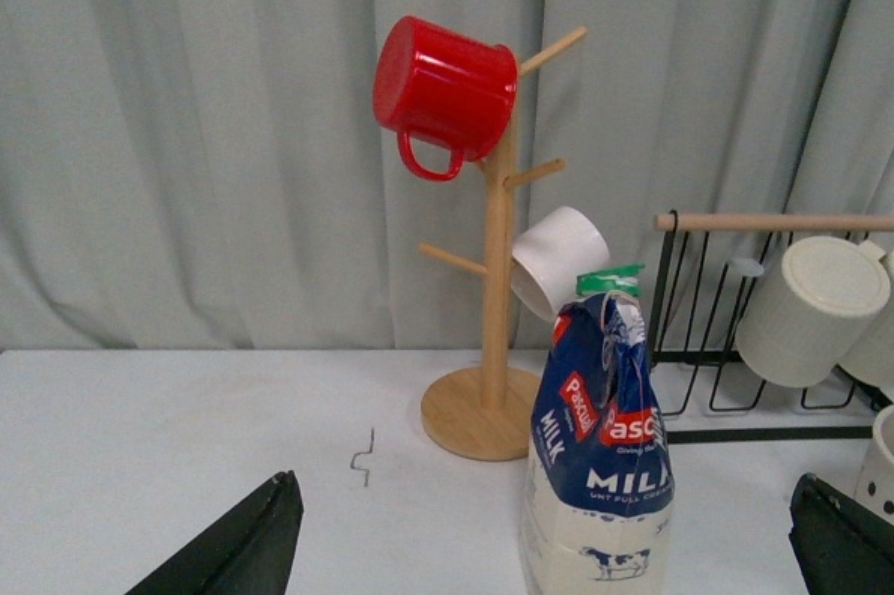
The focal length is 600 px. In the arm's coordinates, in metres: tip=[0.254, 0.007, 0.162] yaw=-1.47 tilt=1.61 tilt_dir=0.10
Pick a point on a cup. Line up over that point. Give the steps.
Cup: at (445, 86)
Spot straight below the gripper: below the image
Error right in the image ≈ -0.031 m
Error up in the image ≈ 0.303 m
Image right, in the arm's axes = (cos(yaw), sin(yaw)) = (cos(-1.47), sin(-1.47)) = (0.101, -0.995)
Image up, in the arm's axes = (-sin(yaw), cos(yaw)) = (0.995, 0.101)
Move = error right × image right + error up × image up = -0.031 × (0.101, -0.995) + 0.303 × (0.995, 0.101) = (0.298, 0.061) m
Goal = tip + move = (0.254, 0.007) + (0.298, 0.061) = (0.552, 0.068) m
Length of the move = √(0.298² + 0.061²) = 0.304 m
Lined up already (within 0.02 m)? 0.304 ≥ 0.02, so no
